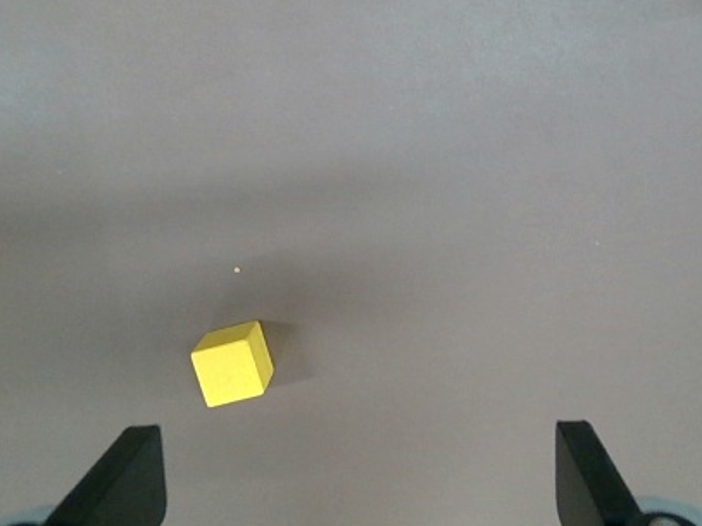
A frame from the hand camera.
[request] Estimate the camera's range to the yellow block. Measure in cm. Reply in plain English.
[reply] I'd estimate 53.1cm.
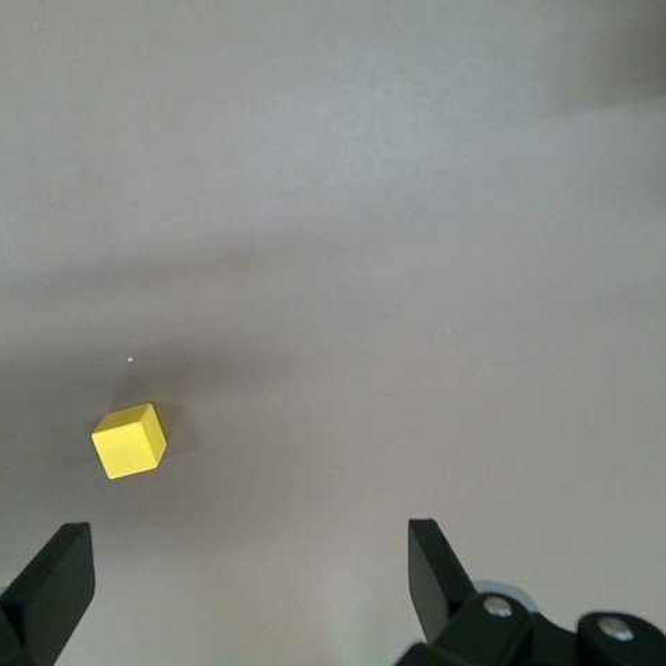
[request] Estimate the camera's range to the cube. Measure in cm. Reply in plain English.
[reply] I'd estimate 49.0cm.
